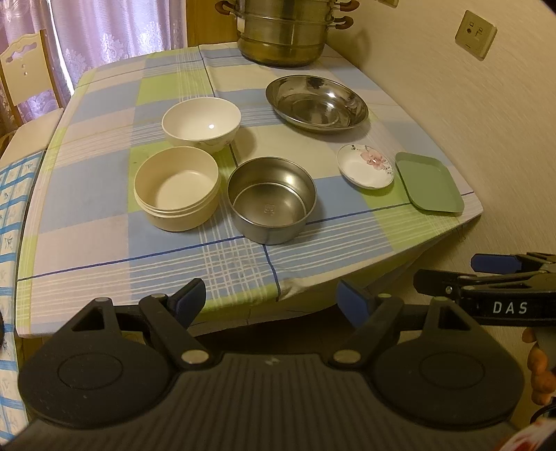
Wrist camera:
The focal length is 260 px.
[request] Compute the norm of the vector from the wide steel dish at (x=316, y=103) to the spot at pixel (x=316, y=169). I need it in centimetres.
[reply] approx. 20.6 cm
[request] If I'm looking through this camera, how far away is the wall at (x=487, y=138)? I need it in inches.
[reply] approx. 14.9 in
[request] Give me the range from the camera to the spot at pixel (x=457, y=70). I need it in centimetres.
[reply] approx. 38.7 cm
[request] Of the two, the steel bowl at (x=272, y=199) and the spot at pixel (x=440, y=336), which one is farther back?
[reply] the steel bowl at (x=272, y=199)
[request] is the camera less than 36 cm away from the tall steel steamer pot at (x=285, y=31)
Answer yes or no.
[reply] no
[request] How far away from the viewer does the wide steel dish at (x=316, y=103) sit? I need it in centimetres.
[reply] approx. 52.5 cm
